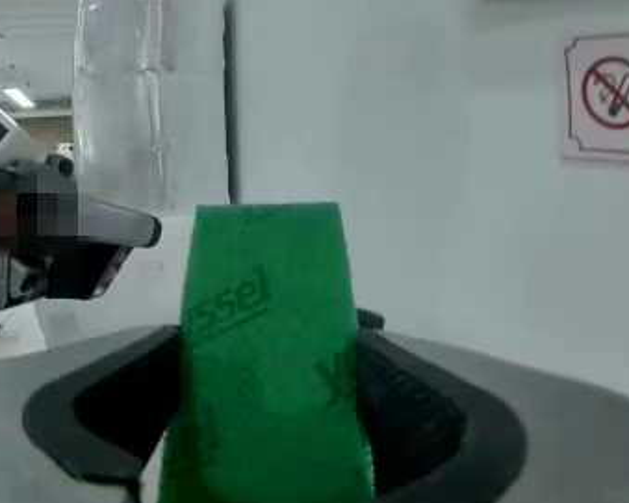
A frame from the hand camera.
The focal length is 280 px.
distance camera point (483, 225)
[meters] roughly 0.315 m
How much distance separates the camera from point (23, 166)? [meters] roughly 0.129 m
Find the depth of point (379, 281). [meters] roughly 0.449 m
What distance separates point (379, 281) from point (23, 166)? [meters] roughly 0.454 m
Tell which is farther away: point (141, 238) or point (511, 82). point (511, 82)
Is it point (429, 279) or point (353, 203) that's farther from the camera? point (353, 203)
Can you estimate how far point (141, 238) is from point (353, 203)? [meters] roughly 0.342 m
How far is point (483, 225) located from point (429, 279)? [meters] roughly 0.104 m
